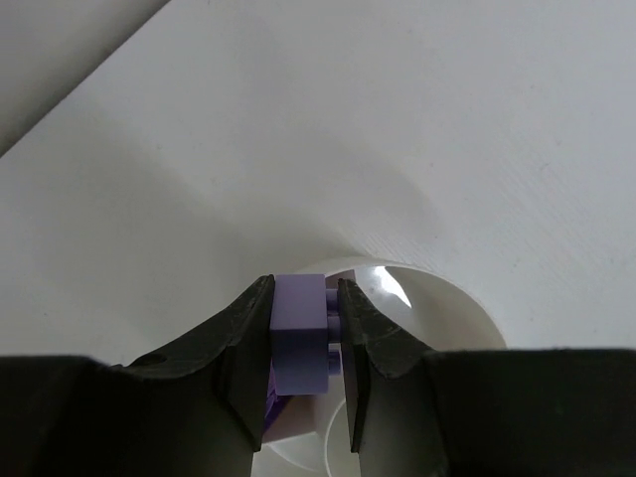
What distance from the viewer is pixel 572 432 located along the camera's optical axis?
0.030m

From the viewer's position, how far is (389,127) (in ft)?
0.906

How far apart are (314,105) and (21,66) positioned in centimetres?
18.0

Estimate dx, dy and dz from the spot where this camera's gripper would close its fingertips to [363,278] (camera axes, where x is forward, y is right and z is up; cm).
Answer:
(11.8, 3.5, -0.7)

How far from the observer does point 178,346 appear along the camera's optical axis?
8.4 centimetres

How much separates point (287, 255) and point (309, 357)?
0.149 m

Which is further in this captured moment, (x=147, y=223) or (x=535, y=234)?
(x=535, y=234)

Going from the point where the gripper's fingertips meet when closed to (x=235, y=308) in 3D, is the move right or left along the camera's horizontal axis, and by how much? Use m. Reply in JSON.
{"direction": "left", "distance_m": 0.018}

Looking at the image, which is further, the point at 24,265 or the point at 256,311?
the point at 24,265

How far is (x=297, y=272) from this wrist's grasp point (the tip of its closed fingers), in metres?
0.117

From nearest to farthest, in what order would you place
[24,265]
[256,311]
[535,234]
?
[256,311], [24,265], [535,234]

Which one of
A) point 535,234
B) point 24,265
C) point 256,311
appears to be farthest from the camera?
point 535,234

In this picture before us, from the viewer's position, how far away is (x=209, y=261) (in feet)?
0.857

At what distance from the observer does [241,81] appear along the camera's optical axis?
0.261 meters

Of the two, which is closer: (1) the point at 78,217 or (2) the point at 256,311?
(2) the point at 256,311

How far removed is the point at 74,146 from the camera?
0.247m

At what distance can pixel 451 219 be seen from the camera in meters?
0.284

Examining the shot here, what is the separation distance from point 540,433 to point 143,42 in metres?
0.297

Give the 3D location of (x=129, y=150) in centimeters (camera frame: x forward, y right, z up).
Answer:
(25.2, -12.5, 6.1)

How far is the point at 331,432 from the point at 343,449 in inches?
0.46

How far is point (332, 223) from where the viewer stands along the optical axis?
0.892 feet

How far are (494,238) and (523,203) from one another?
3.6 centimetres

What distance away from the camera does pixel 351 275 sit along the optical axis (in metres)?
0.189

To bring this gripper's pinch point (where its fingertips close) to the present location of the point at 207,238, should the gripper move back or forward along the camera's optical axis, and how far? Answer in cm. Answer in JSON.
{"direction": "forward", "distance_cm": 11.1}

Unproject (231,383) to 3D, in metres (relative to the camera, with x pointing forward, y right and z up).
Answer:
(0.074, -0.017, -0.026)

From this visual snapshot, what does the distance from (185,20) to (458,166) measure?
0.213 meters

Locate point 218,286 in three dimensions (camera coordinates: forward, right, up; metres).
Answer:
(0.262, -0.069, -0.029)
